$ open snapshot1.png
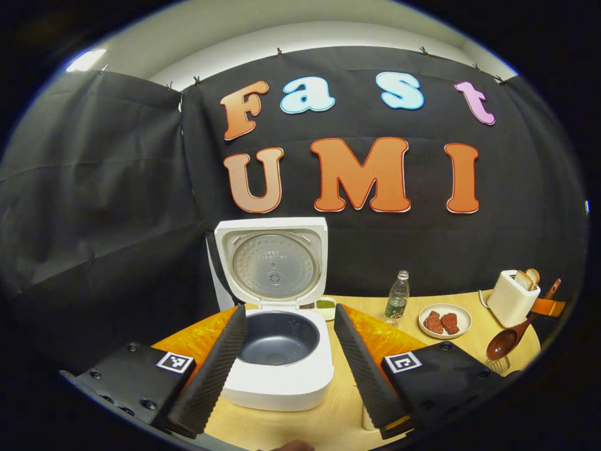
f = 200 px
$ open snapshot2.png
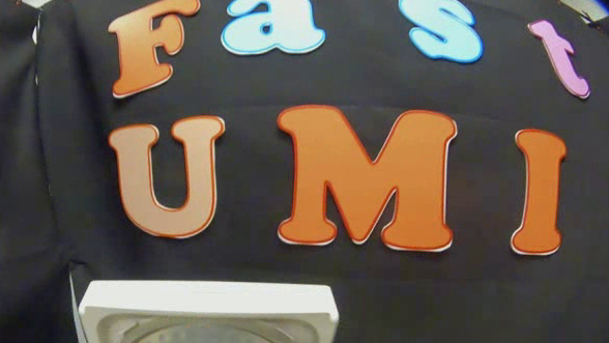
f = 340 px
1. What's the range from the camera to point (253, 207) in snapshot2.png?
~680 millimetres
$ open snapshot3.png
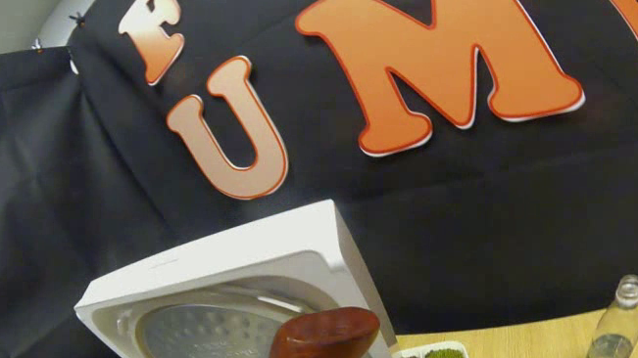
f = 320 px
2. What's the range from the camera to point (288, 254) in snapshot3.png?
~126 millimetres
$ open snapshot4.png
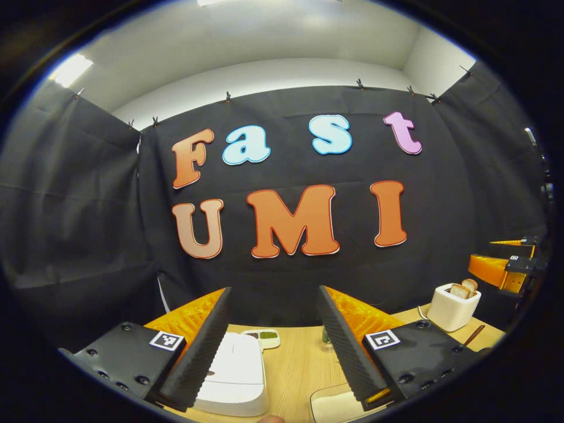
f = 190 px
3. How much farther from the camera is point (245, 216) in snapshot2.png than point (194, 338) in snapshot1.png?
598 millimetres
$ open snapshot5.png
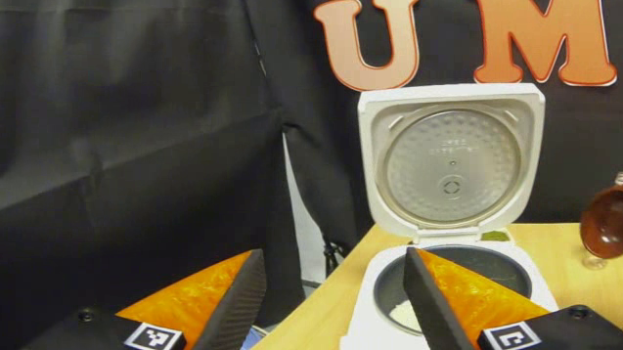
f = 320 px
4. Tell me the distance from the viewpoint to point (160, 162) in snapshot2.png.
~731 millimetres
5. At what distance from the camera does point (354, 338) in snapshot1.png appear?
~96 millimetres
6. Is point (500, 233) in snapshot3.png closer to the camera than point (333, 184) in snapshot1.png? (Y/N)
Y
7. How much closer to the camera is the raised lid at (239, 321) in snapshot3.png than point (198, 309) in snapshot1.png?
801 millimetres
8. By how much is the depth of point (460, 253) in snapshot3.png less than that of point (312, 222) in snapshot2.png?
167 millimetres
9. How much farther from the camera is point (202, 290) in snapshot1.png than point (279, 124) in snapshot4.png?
211 millimetres
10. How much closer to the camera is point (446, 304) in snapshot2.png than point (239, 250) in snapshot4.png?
194 millimetres
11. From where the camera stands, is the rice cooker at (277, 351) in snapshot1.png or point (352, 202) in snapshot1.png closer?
the rice cooker at (277, 351) in snapshot1.png
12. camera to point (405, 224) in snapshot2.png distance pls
~614 millimetres
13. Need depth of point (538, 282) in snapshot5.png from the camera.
~289 millimetres
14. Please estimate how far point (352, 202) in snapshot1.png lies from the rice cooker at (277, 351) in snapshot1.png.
~585 millimetres
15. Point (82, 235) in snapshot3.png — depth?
~655 millimetres
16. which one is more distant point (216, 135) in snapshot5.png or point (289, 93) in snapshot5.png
point (289, 93) in snapshot5.png
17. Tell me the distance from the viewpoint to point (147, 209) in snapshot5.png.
~649 millimetres
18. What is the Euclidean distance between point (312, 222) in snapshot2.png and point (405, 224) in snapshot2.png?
~184 millimetres
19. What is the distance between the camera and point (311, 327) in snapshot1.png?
~396 millimetres
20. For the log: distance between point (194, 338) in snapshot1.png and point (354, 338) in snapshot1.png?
~92 millimetres
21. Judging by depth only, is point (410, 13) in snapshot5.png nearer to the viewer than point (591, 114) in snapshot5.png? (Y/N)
N
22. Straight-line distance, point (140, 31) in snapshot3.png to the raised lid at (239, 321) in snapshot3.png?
~755 millimetres
